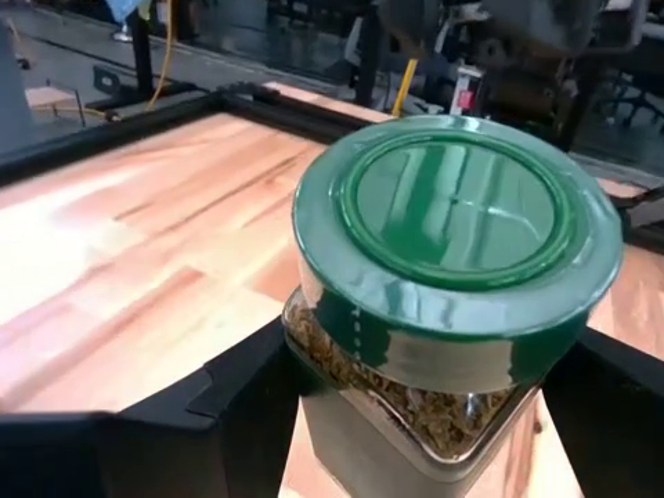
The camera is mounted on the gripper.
- Would you say the spot at pixel (x=291, y=407) sits under 6 cm away from the camera?
- nope
- For the spot at pixel (x=576, y=439) and the spot at pixel (x=7, y=186), which is farther from the camera?
- the spot at pixel (x=7, y=186)
- Depth to the spot at pixel (x=7, y=165), please.
- 41.0 cm
